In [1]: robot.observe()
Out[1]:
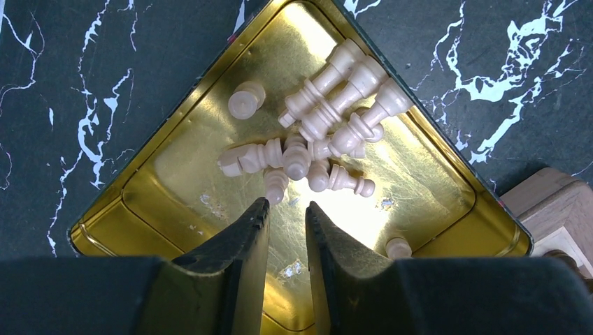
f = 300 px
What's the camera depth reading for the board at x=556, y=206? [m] About 0.169 meters from the camera.
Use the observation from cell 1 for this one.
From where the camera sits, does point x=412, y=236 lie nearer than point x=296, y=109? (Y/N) N
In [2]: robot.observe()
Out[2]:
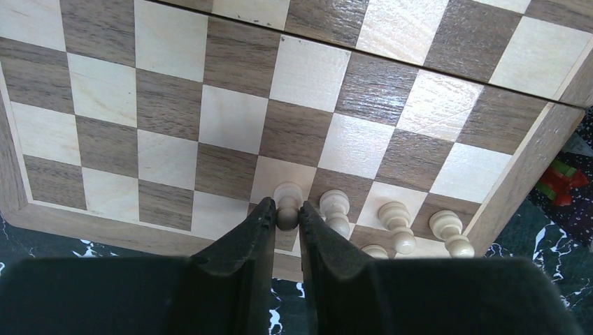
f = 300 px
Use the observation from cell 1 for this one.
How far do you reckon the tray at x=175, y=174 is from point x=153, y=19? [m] About 0.088 meters, straight-line.
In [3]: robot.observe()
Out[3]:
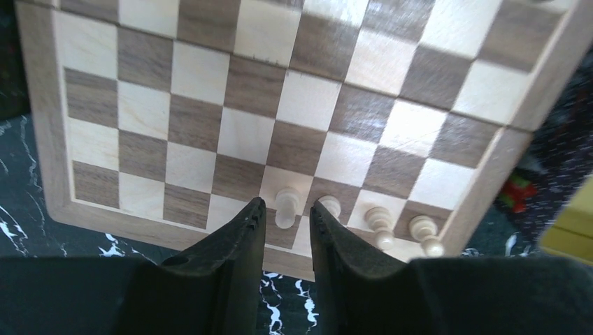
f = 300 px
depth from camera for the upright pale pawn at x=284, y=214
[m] Somewhere near 0.186 meters.
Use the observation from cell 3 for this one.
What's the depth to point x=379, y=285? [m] Point x=379, y=285 sits about 0.043 meters away.
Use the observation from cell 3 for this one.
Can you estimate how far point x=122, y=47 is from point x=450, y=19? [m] My estimate is 0.170 meters.
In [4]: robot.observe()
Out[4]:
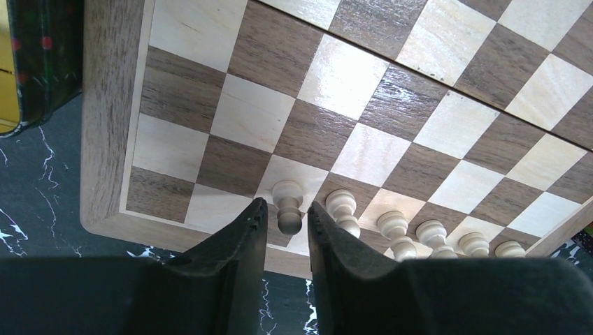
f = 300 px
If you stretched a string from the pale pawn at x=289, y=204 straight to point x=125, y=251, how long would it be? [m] That's roughly 0.140 meters.
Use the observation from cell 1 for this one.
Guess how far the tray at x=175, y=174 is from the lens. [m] I'd estimate 0.189 meters.
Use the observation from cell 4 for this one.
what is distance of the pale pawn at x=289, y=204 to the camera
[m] I'd estimate 0.147 meters.
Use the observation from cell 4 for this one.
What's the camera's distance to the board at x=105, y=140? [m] Around 0.136 meters.
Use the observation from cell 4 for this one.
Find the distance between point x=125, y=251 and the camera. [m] Point x=125, y=251 sits about 0.212 meters away.
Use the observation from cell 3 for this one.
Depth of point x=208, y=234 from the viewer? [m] About 0.211 meters from the camera.
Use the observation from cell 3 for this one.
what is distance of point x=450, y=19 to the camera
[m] Depth: 0.147 meters.
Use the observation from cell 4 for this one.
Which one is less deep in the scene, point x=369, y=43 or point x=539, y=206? Point x=369, y=43 sits closer.
